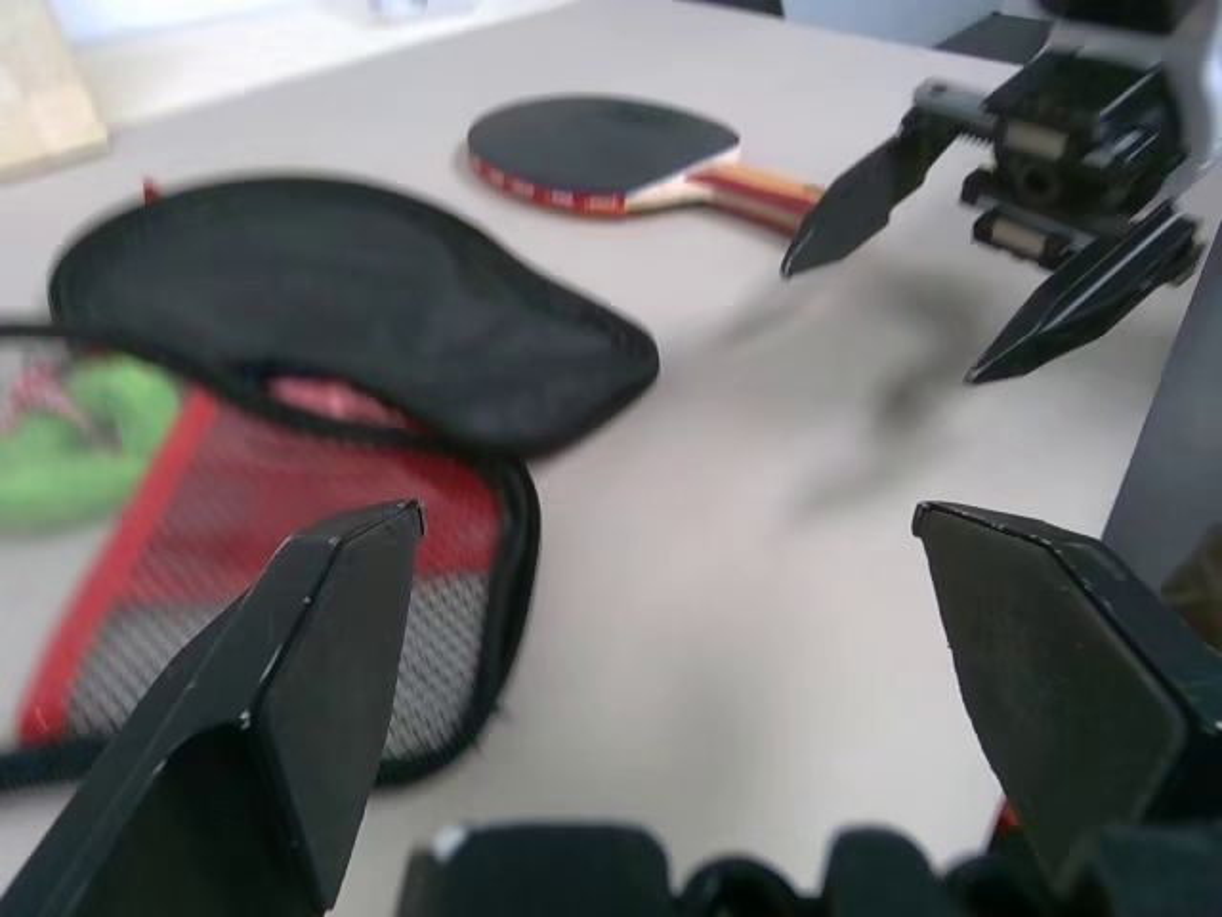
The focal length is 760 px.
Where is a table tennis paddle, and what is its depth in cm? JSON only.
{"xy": [583, 153], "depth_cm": 43.3}
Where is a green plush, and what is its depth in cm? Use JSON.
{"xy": [62, 478], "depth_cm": 23.7}
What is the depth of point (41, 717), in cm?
18.2
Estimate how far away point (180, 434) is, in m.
0.249
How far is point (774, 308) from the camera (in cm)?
32.5
